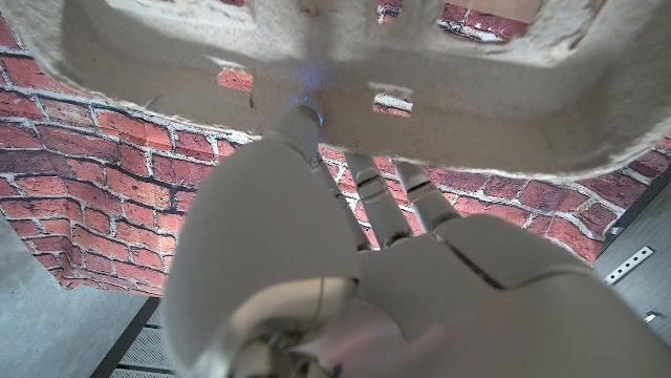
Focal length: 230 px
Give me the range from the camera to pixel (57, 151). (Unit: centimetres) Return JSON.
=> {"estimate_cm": 57.4}
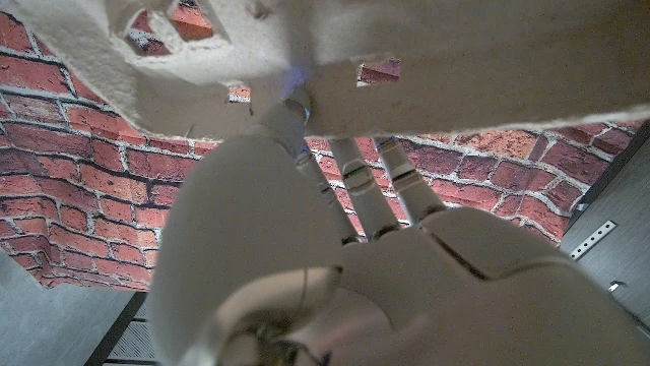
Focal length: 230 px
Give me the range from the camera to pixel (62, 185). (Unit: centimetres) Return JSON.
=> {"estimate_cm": 59.0}
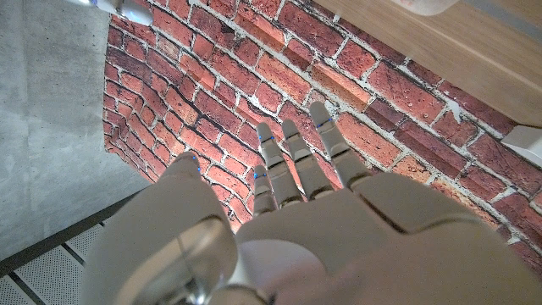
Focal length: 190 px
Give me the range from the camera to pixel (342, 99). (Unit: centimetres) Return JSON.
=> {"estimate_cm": 52.6}
